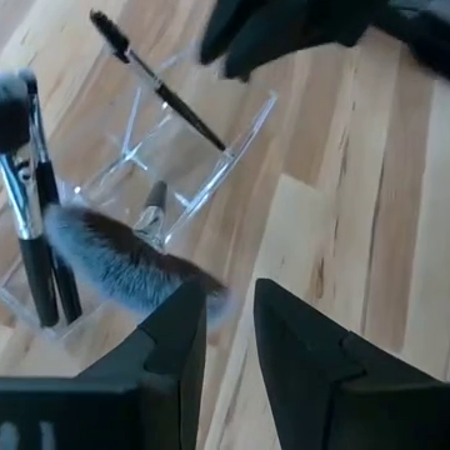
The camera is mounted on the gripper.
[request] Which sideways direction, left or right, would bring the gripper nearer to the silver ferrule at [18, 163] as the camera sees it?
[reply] Left.
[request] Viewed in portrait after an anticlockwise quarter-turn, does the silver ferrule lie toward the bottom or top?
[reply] Bottom.
